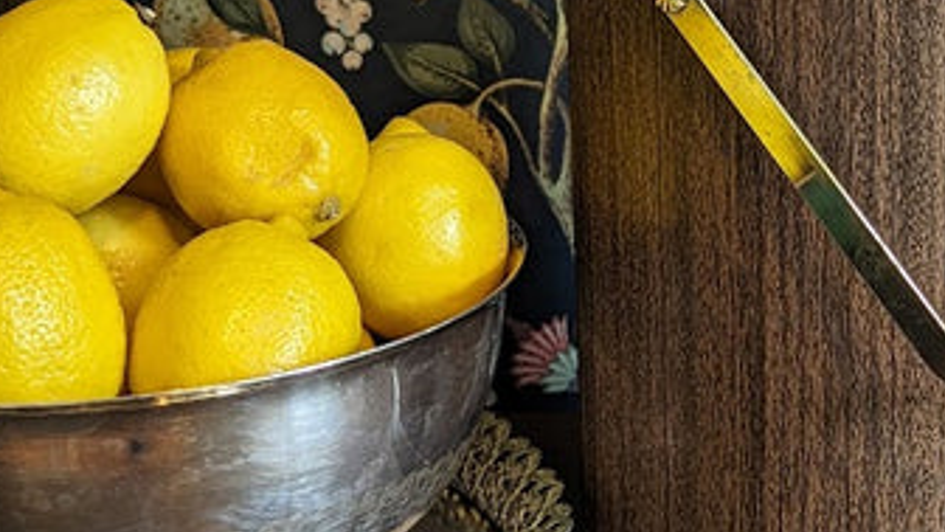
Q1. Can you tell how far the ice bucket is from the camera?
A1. 94.9 cm.

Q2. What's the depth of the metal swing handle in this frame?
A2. 92.2 cm.

